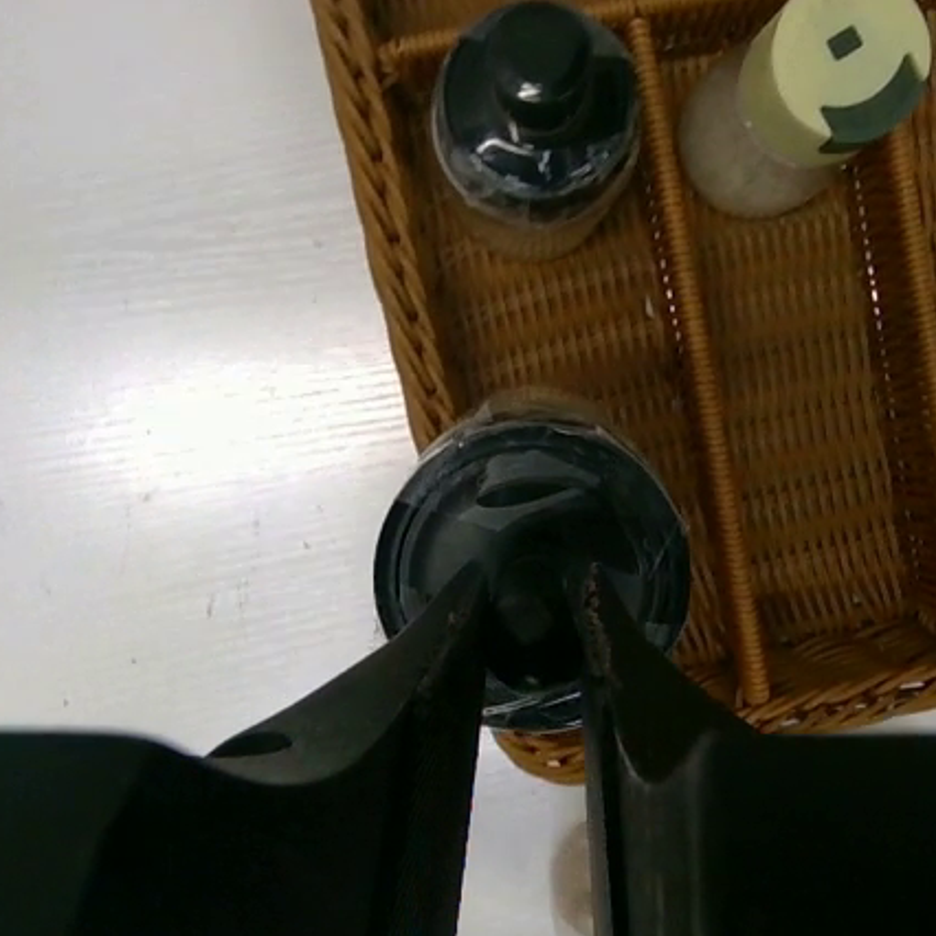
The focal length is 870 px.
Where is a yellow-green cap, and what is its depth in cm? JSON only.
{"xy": [838, 69], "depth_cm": 24.3}
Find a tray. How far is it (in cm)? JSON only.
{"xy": [921, 398], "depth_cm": 32.8}
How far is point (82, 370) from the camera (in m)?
0.35
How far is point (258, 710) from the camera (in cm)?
37.8
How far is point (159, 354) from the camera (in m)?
0.35
